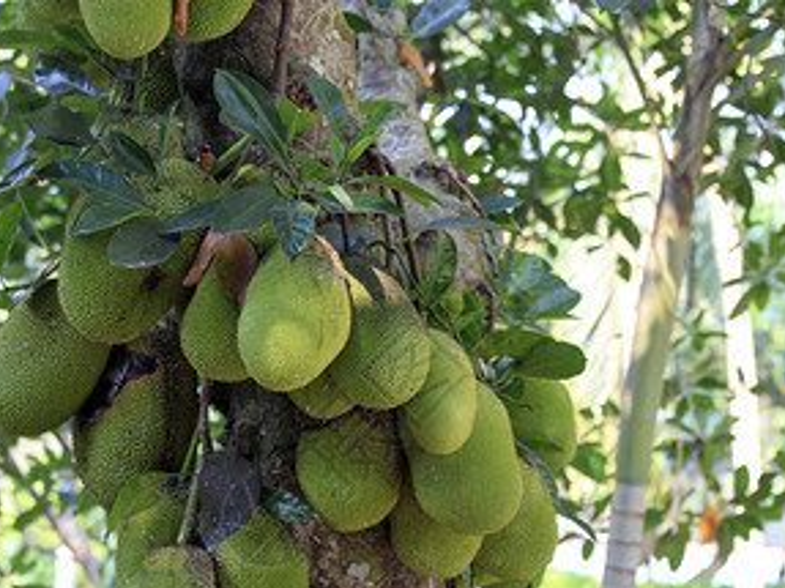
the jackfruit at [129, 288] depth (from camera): 7.8 feet
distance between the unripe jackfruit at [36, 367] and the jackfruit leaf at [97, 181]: 1.1 feet
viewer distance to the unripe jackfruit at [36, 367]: 8.2 feet
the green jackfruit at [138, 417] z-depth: 8.3 feet
